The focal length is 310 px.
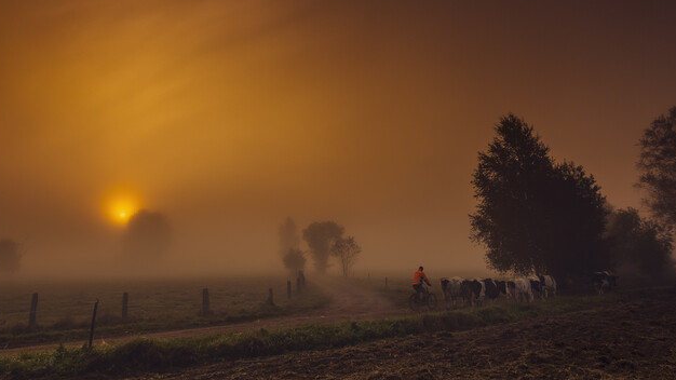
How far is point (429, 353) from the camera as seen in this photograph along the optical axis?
1015cm

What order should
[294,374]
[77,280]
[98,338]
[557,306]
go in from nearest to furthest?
[294,374], [98,338], [557,306], [77,280]

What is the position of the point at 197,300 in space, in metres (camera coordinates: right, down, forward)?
(-13.11, 10.30, 27.55)

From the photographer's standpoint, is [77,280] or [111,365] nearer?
[111,365]

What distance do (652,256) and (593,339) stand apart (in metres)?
33.2

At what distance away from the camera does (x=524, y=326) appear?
46.0ft

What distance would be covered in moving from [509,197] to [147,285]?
2020 inches

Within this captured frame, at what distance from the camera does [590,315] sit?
51.7 feet

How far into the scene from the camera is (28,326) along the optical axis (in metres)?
15.1

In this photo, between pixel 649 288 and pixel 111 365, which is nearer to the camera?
pixel 111 365

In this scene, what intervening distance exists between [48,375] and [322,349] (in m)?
8.42

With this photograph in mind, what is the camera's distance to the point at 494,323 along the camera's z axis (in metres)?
15.6

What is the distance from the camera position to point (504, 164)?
2816 centimetres

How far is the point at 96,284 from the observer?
52124 millimetres

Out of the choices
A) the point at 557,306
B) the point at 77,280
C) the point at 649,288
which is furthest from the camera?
the point at 77,280

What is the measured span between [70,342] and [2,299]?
91.1ft

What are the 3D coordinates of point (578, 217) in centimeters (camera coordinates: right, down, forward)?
(1959, 237, 2665)

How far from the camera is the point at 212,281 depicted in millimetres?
58997

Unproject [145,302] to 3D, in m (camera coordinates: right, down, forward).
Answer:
(-16.73, 9.81, 25.48)

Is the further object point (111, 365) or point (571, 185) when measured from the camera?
point (571, 185)

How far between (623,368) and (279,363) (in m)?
9.11

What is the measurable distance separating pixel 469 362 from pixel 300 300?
65.2 ft

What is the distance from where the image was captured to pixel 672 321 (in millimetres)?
13478
